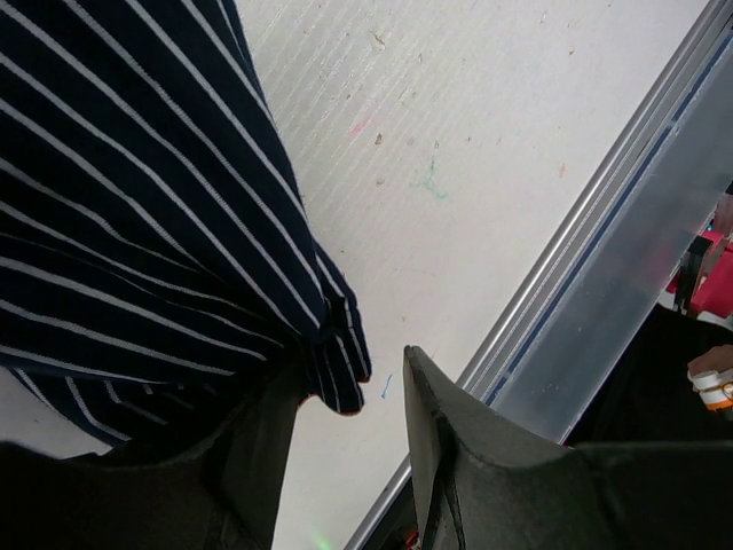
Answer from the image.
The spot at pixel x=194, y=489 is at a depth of 6.0 centimetres.
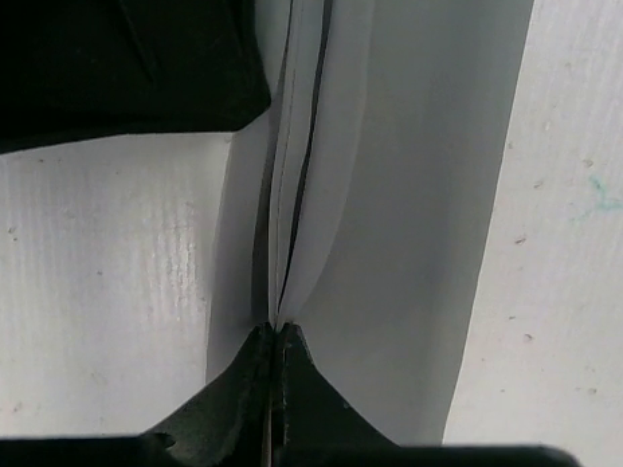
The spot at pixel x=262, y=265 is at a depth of 15.9 centimetres.
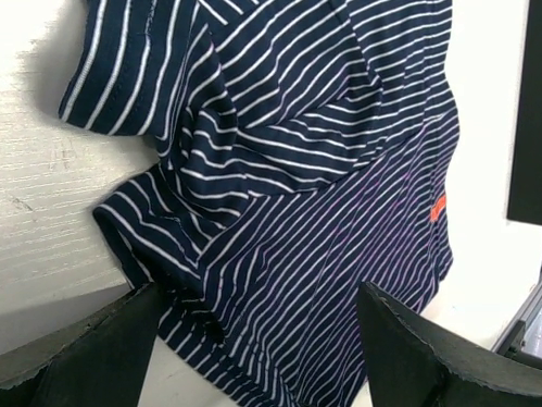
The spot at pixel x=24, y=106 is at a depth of 11.3 centimetres.
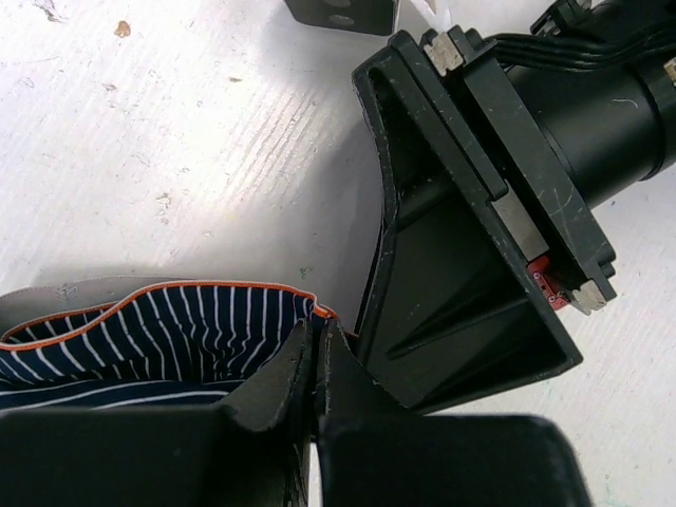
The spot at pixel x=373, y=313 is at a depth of 12.8 centimetres.
